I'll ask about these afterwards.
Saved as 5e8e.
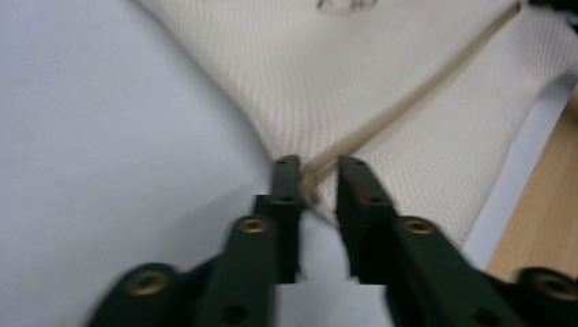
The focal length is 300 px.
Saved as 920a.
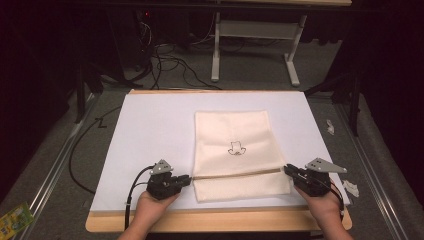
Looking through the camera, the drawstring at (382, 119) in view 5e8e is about 181 millimetres away.
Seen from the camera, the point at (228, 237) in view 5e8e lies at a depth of 65 millimetres.
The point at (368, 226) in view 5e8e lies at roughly 75 millimetres from the camera.
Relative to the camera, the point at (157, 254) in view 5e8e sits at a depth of 111 millimetres.
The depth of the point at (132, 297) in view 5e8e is 52 millimetres.
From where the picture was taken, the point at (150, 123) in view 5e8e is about 140 millimetres away.
